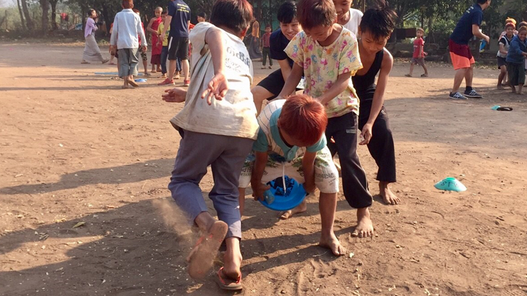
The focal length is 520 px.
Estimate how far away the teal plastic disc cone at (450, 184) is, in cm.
441.4
